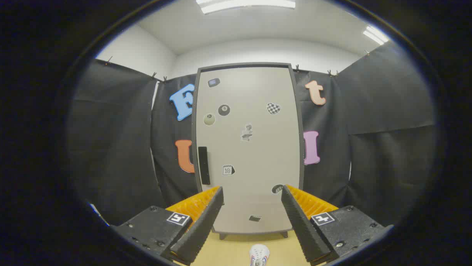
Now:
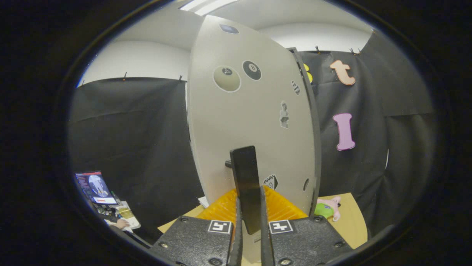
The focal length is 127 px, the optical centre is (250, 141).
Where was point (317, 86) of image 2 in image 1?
hidden
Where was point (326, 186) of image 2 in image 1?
hidden
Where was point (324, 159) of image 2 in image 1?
hidden
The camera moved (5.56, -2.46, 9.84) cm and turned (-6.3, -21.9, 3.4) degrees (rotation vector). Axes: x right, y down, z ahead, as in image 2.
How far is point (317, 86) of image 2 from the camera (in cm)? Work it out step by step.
Same point in image 1: hidden, so can't triangulate
Depth by eye: about 79.0 cm
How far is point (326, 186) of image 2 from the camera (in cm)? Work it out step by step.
Same point in image 1: hidden, so can't triangulate
Depth by eye: about 85.5 cm
